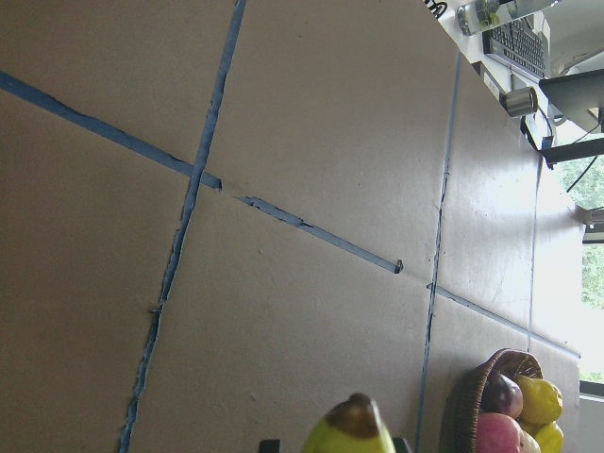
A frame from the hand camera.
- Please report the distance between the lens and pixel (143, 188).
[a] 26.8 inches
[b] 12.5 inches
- [b] 12.5 inches
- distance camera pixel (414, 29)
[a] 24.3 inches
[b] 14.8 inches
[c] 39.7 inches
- [a] 24.3 inches
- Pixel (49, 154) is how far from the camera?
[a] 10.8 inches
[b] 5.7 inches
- [a] 10.8 inches
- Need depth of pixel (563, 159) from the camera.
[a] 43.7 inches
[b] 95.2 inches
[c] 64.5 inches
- [a] 43.7 inches
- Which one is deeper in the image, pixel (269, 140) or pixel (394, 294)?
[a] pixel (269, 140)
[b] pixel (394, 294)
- [b] pixel (394, 294)
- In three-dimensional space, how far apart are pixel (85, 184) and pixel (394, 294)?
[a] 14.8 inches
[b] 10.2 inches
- [a] 14.8 inches
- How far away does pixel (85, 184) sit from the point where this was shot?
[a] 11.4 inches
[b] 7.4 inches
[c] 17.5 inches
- [a] 11.4 inches
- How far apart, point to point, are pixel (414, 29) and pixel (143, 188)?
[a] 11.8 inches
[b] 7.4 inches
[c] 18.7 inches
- [c] 18.7 inches
